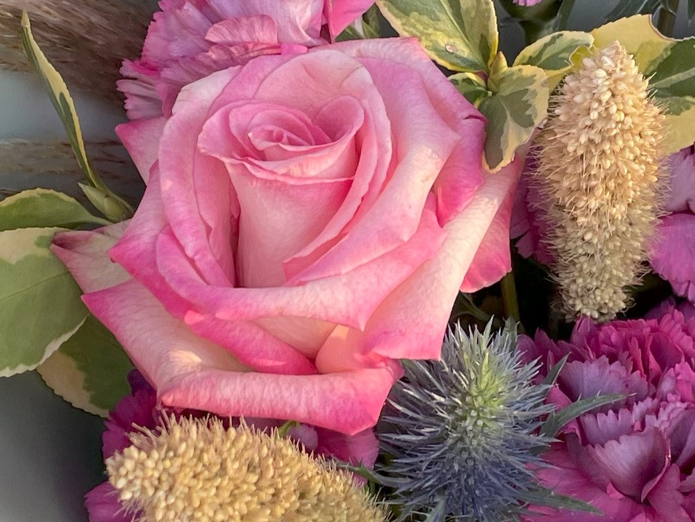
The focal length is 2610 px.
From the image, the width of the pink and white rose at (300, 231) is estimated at 7.1 centimetres.
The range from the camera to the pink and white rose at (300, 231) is 43.8 centimetres.
